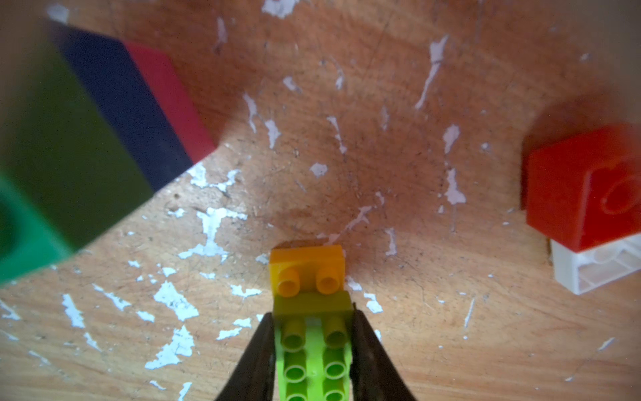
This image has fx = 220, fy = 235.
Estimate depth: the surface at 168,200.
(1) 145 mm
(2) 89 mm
2
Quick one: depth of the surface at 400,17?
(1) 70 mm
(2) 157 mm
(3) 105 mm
1
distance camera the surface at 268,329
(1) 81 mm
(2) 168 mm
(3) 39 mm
1
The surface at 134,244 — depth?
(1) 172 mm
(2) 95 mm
2
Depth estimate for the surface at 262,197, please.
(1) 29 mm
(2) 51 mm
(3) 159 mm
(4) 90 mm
4
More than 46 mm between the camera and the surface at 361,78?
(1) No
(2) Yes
2
